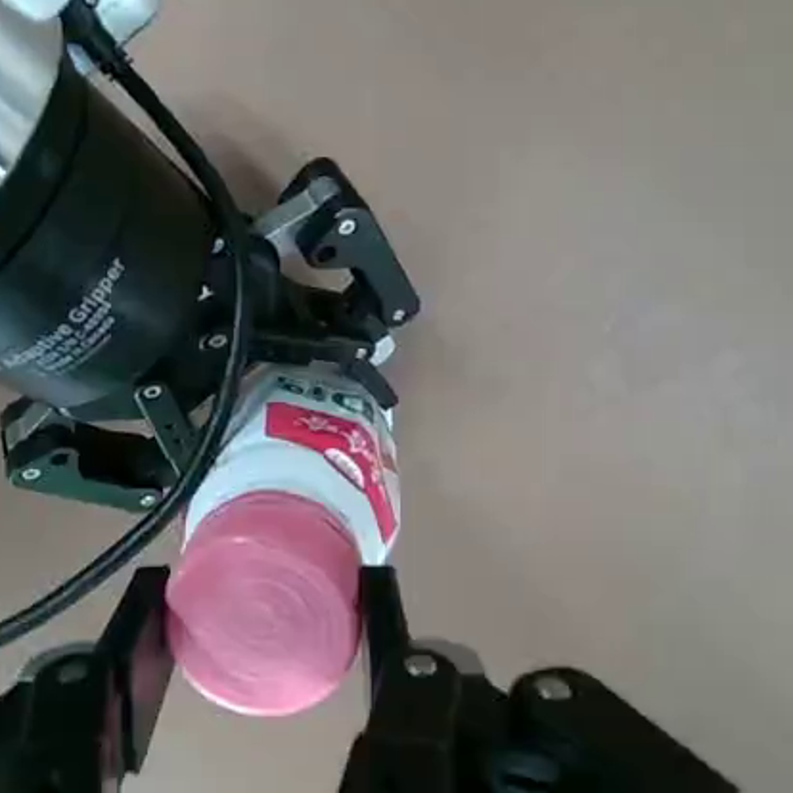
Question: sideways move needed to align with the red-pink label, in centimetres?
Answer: Right: 1.6 cm

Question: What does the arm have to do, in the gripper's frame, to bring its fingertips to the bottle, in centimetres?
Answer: Right: 0.6 cm, up: 2.0 cm and back: 0.1 cm

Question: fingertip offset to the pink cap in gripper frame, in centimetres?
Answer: Left: 0.0 cm, up: 0.9 cm and back: 1.6 cm

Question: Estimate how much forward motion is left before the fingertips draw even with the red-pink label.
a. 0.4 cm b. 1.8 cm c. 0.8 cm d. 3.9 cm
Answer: d

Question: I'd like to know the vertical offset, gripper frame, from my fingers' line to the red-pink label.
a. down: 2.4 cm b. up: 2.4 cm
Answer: b

